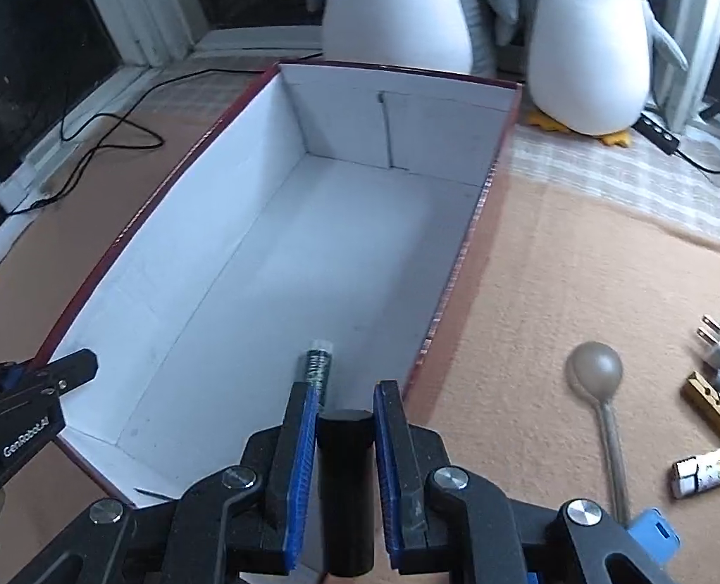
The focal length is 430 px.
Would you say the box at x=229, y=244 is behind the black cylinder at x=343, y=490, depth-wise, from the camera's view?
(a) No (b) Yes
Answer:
(b)
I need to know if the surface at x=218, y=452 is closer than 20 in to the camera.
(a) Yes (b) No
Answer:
(a)
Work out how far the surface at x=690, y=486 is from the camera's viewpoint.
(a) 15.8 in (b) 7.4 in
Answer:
(b)
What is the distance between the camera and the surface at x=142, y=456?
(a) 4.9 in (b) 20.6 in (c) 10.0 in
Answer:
(c)
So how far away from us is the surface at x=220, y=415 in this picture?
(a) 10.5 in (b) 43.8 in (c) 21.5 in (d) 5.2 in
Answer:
(a)
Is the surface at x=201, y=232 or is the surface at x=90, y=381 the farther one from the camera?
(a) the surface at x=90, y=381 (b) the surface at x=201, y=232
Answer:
(b)
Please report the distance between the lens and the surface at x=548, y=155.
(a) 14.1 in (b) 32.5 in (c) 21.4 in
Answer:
(a)
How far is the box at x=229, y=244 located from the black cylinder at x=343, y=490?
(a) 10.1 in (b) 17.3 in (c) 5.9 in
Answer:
(a)
